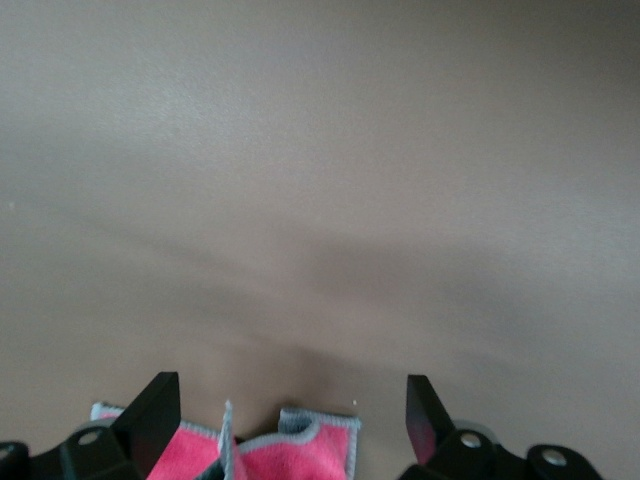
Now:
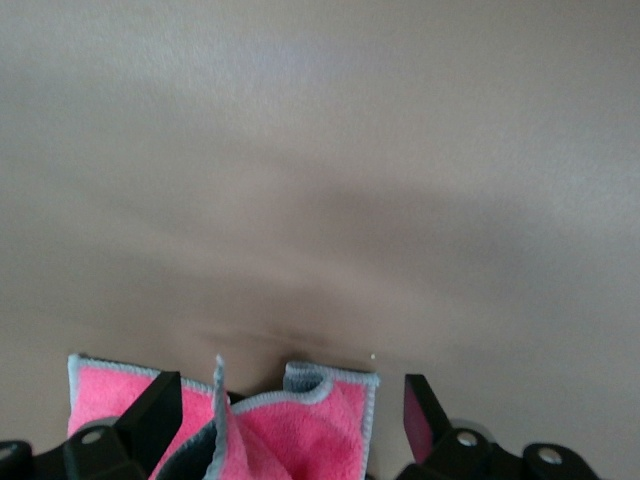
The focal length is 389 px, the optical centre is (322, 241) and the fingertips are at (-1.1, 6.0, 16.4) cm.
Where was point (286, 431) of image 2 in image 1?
[280, 470]
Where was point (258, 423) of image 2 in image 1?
[256, 463]
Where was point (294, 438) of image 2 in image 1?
[287, 476]
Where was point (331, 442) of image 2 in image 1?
[319, 479]
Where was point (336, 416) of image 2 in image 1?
[323, 455]
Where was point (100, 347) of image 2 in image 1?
[120, 396]
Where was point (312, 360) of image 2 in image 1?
[303, 406]
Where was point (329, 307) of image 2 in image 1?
[317, 360]
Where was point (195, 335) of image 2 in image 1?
[203, 385]
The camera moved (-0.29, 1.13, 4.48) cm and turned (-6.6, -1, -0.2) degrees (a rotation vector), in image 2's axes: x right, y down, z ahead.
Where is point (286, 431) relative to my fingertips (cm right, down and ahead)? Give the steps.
Same point in image 1: (280, 470)
Lens distortion: small
Corrected for the turn = (280, 470) rotated by (6.6, 1, 0.2) degrees = (288, 413)
Parallax in y = 413 − 431 = -18 px
Pixels from centre = 413 − 241 = 172 px
Depth = (focal length × move down − pixels from centre × move ahead) ÷ parallax = (389 × 1.13 − 172 × 4.48) ÷ (-18) = (439.57 − 770.56) ÷ (-18) = -330.99 ÷ (-18) = 18.4 cm
Right of the camera = (x − centre x) × depth ÷ focal length = (286 − 322) × 18.4 ÷ 389 = -1.7 cm
Down from the camera = (y − centre y) × depth ÷ focal length = (431 − 241) × 18.4 ÷ 389 = 9.0 cm
Offset = (right, down, depth) − fingertips = (-1.7, 9.0, 18.4) − (-1.1, 6.0, 16.4) = (-0.6, 3.0, 2.0) cm
Between the fingers? no
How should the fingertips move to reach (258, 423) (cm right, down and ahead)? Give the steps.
Same point in image 1: (256, 463)
Lens distortion: small, but the parallax is too slight for a reliable depth
Estimated depth ≈ 19.5 cm
Right of the camera = (x − centre x) × depth ÷ focal length = (258 − 322) × 19.5 ÷ 389 = -3.2 cm
Down from the camera = (y − centre y) × depth ÷ focal length = (423 − 241) × 19.5 ÷ 389 = 9.1 cm
Offset = (right, down, depth) − fingertips = (-3.2, 9.1, 19.5) − (-1.1, 6.0, 16.4) = (-2.1, 3.1, 3.1) cm
Between the fingers? no
